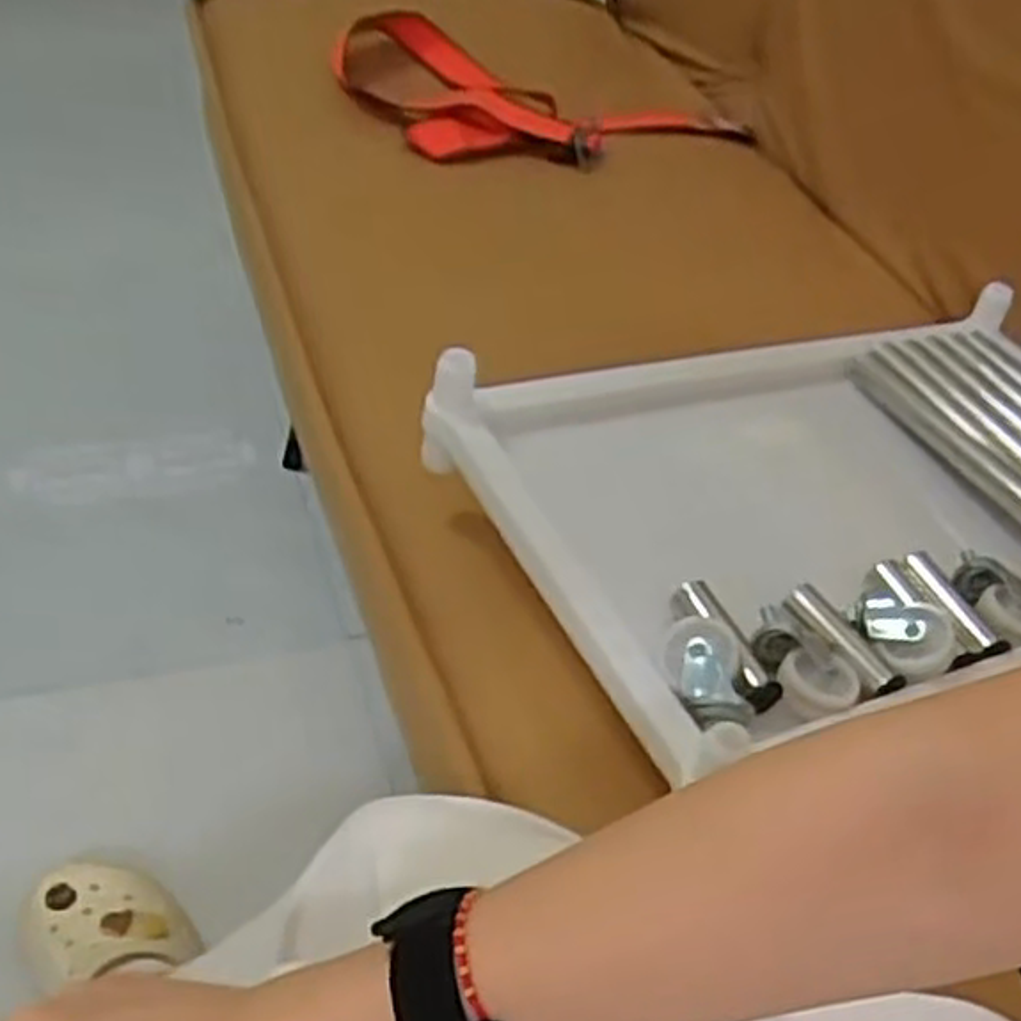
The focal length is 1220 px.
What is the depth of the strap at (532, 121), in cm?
121.9
